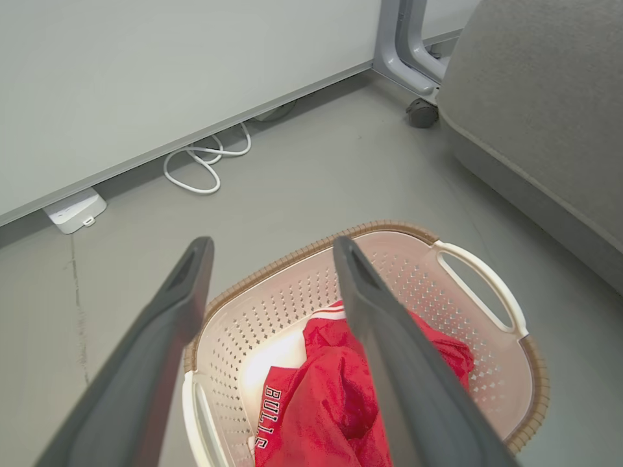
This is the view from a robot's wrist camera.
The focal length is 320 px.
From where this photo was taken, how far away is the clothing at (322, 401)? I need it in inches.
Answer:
12.0 in
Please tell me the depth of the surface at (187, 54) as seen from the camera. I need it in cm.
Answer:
48.0 cm
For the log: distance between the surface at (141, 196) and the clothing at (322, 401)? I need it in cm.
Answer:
51.8 cm
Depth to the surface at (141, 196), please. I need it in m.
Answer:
0.605 m
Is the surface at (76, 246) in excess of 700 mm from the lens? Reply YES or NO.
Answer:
NO
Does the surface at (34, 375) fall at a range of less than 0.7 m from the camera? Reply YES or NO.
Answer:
YES
